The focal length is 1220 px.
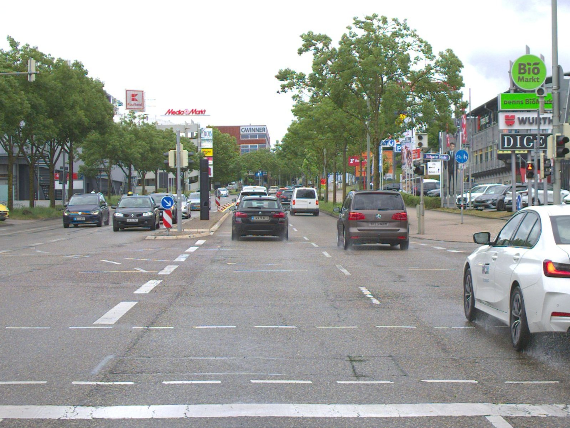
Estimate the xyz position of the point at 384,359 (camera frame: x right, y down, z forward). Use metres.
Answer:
(0.92, 1.33, 11.27)

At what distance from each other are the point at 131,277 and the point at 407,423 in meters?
13.7

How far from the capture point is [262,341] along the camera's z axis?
12.1 metres

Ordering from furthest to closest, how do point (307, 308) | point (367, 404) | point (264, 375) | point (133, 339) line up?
1. point (307, 308)
2. point (133, 339)
3. point (264, 375)
4. point (367, 404)

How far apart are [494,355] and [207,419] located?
4356 millimetres

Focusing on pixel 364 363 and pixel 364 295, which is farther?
pixel 364 295

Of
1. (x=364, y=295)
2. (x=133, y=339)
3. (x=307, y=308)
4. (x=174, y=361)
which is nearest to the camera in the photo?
(x=174, y=361)

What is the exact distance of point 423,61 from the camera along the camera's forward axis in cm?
5836

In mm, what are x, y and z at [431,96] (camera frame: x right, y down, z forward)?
(7091, -5643, 58871)

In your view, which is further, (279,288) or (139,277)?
(139,277)

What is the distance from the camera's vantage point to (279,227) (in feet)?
127

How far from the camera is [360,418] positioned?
8.32 m

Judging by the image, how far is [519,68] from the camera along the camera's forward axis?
61.4m

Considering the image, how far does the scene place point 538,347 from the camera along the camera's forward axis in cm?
1134

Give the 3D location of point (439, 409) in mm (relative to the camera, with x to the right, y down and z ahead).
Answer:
(1085, 1364, 8567)

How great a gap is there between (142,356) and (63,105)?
6883cm

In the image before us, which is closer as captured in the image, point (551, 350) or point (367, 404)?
point (367, 404)

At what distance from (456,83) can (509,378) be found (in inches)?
1877

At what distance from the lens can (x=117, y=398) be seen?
29.0 feet

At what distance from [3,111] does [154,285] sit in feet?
137

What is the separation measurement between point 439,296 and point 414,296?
373mm

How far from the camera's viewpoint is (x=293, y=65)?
201 feet

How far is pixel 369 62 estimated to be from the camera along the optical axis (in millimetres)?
58726
